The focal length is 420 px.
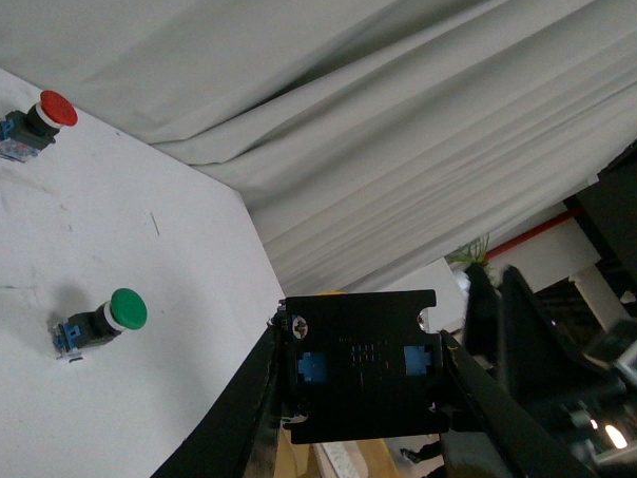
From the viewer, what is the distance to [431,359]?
0.292 feet

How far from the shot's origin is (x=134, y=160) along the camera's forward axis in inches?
24.28

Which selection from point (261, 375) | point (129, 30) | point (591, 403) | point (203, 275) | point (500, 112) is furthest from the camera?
point (500, 112)

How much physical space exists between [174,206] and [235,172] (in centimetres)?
20.0

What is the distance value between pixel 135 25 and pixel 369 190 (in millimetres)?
689

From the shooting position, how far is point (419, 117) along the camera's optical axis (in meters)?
0.92

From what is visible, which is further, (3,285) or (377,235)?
(377,235)

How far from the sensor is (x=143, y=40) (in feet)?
1.57

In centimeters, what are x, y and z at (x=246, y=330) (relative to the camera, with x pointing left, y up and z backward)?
(11.8, -15.0, -68.8)

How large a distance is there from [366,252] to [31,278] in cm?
122.9

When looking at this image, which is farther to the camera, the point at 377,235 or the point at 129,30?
the point at 377,235

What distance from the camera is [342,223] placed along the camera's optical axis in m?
1.18

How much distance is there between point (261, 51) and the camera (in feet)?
1.86

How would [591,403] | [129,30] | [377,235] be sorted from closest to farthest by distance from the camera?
[591,403], [129,30], [377,235]

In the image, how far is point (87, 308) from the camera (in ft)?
1.32

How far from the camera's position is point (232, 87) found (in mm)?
611

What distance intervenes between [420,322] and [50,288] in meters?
0.39

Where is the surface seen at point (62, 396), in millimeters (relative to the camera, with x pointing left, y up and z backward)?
(208, -128, -337)

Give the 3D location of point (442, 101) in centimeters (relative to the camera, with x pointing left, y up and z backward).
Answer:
(-26.7, 29.6, -90.6)

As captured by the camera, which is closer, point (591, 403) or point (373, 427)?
point (373, 427)

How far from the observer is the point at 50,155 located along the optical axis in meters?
0.46

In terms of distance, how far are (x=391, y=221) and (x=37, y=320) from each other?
110.9 cm

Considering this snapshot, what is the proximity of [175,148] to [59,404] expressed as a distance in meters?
0.46
